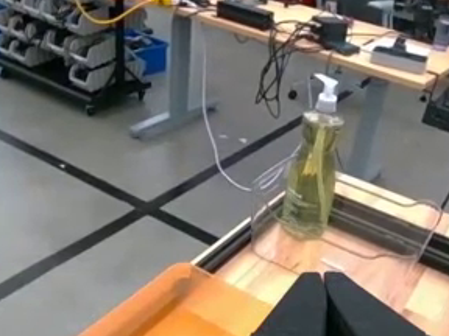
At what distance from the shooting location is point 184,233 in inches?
86.09

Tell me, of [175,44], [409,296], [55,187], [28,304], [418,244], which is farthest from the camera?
[175,44]

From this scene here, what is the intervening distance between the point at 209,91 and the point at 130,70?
0.599 metres

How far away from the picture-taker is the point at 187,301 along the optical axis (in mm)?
634

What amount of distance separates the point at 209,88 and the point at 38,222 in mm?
1861

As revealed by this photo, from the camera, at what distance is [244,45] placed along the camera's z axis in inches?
182.88

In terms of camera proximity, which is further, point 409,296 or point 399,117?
point 399,117

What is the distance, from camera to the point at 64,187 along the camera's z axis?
244.1 cm

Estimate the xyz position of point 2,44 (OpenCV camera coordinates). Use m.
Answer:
(-1.385, -0.771, 3.413)

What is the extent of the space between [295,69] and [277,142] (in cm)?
90.4

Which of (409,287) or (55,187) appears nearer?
(409,287)

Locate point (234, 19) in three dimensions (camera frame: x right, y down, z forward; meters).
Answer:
(0.052, -0.651, 2.291)

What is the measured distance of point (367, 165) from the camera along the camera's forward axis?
8.532 feet

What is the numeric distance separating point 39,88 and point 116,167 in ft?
3.696

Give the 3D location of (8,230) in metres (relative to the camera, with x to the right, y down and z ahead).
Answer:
(-0.867, 0.261, 2.127)

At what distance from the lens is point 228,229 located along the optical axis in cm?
225.1

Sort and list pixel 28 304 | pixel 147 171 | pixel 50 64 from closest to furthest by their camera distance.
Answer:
pixel 28 304 → pixel 147 171 → pixel 50 64

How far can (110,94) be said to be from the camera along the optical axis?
3218 millimetres

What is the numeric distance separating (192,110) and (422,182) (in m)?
1.466

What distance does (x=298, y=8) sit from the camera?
249.5 cm

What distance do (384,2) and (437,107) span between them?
4.805 feet

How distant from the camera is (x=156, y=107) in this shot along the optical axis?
3.335 metres
